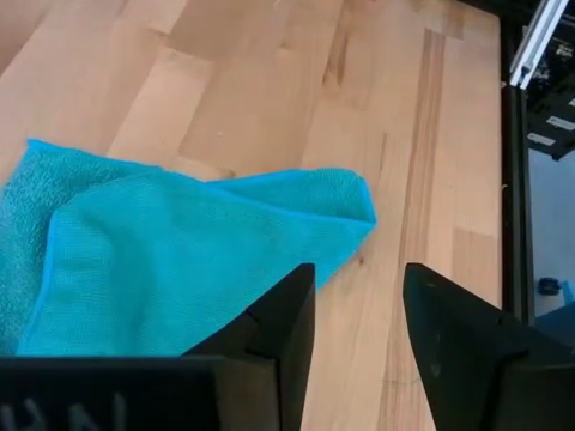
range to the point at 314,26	392 mm
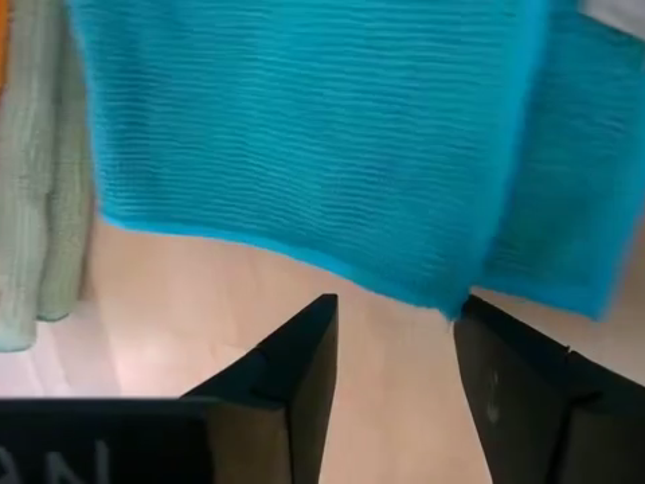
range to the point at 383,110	102 mm
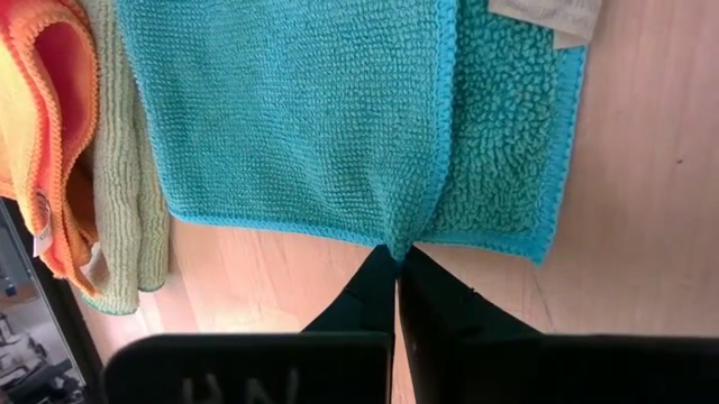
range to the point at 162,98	132 mm
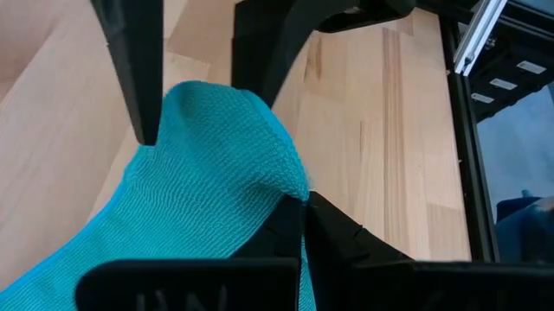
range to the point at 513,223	654 mm
